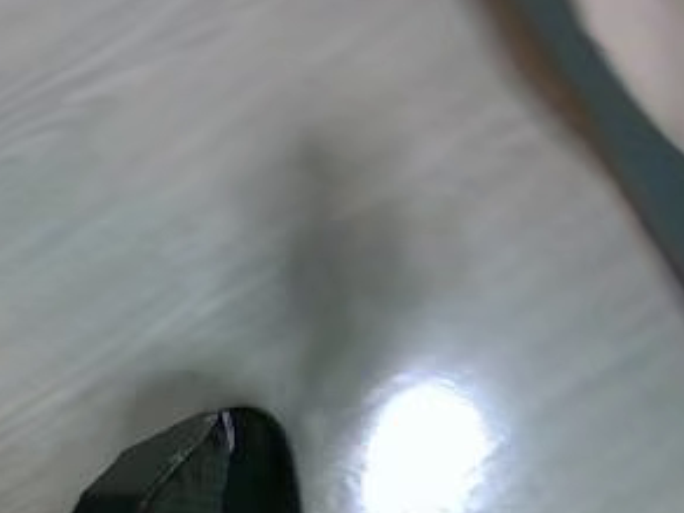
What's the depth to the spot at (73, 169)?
67.3 cm, roughly.
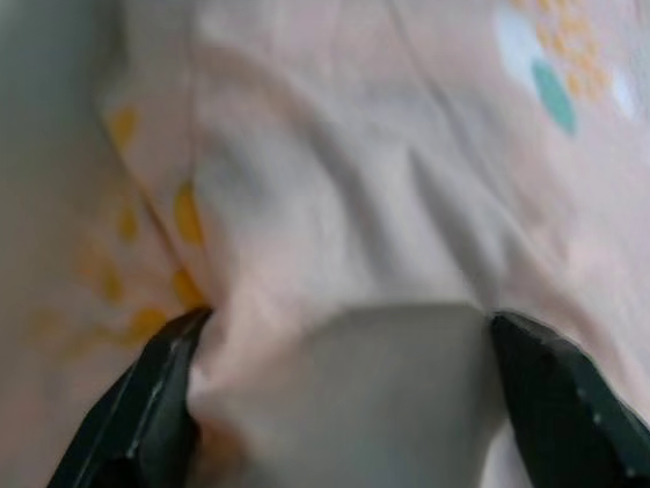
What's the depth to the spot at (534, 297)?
11.7 cm, roughly.
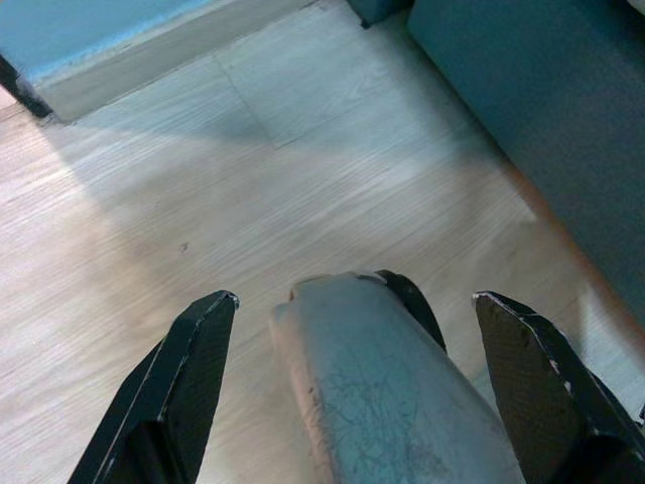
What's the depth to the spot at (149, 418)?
6.7 cm, roughly.
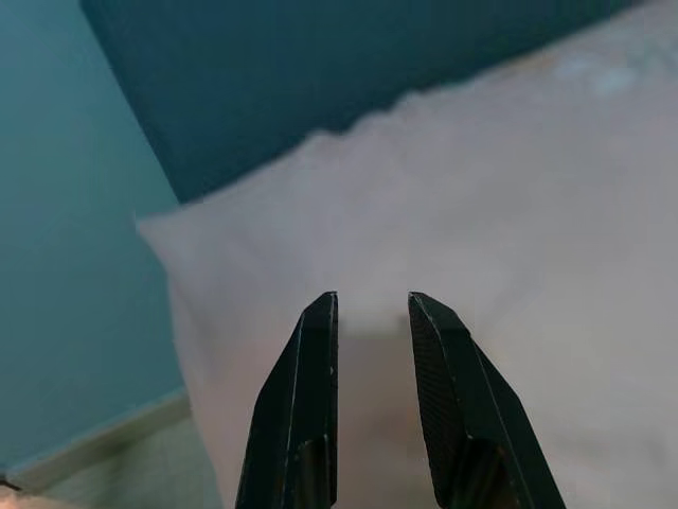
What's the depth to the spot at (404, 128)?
34.4 cm, roughly.
